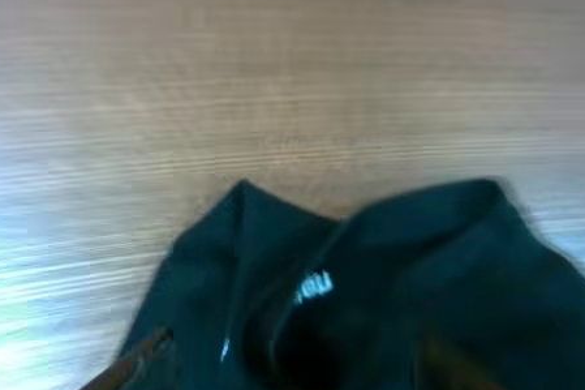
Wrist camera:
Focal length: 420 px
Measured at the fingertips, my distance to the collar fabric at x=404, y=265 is 10 centimetres.
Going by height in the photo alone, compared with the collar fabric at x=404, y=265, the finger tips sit lower.
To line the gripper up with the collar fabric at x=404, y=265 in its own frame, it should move 5 centimetres right and 3 centimetres down.
